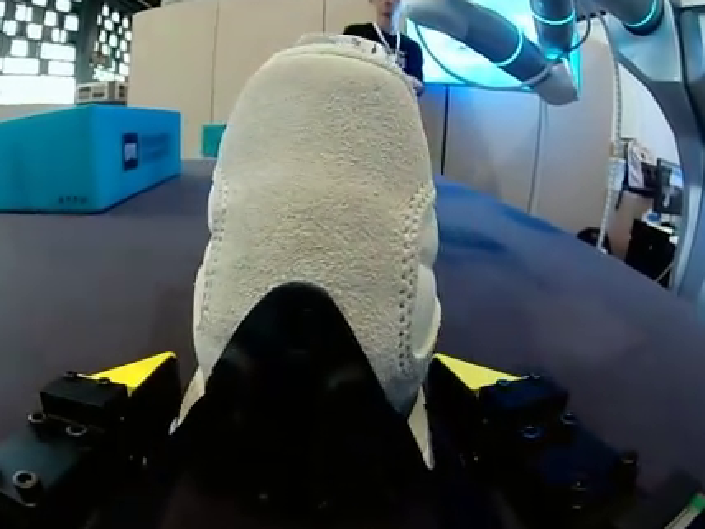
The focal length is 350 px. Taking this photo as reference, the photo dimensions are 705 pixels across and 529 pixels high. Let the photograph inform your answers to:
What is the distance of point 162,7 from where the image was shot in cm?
183.0

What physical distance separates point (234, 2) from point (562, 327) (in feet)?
8.70

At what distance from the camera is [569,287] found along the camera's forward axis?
0.27 metres

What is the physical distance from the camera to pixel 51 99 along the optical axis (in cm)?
385.0

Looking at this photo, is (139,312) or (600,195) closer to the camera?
(139,312)

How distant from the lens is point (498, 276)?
11.01 inches

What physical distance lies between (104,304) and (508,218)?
1.651 ft

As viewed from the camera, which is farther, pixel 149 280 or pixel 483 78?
pixel 483 78

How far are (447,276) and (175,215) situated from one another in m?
0.31

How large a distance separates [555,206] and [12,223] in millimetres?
2918

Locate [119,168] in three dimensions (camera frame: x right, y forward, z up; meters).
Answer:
(-0.323, 0.393, 0.128)

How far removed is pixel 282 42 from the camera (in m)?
1.95

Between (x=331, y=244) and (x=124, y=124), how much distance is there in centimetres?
47.5

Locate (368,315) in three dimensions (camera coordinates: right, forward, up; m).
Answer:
(0.004, 0.087, -0.013)

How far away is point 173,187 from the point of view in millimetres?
529

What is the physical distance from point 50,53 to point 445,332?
7061mm

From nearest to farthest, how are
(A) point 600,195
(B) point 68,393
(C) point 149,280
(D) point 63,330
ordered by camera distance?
(B) point 68,393
(D) point 63,330
(C) point 149,280
(A) point 600,195

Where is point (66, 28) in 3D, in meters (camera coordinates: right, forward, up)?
(-5.009, 3.518, 4.136)

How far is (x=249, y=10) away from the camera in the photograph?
1858mm

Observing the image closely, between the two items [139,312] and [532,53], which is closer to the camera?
[139,312]

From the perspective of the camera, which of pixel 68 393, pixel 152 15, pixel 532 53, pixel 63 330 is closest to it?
pixel 68 393

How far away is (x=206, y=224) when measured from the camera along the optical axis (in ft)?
1.15

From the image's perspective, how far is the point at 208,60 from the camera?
201.5 centimetres
